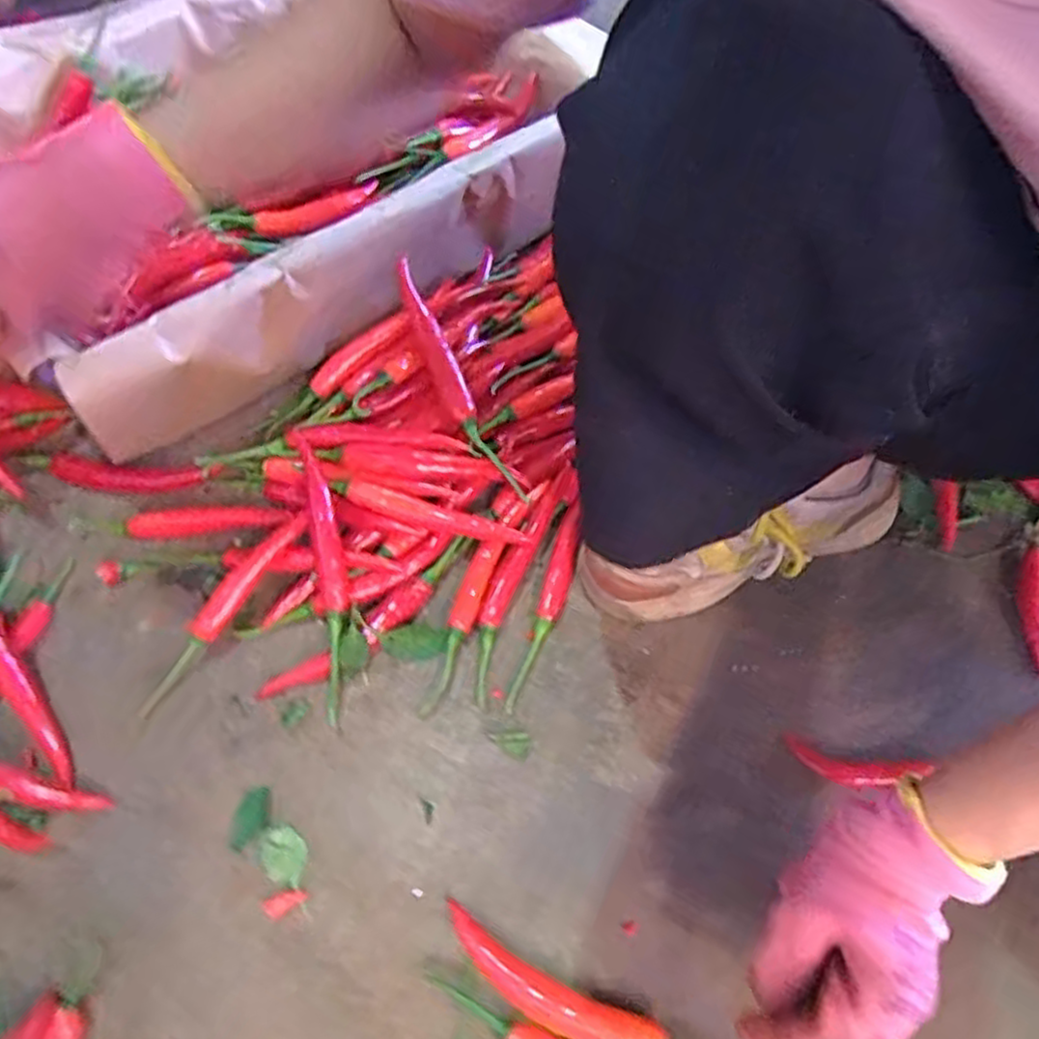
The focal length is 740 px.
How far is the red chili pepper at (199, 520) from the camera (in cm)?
53.5
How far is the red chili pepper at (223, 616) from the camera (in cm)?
48.9
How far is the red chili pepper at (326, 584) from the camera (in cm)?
49.2
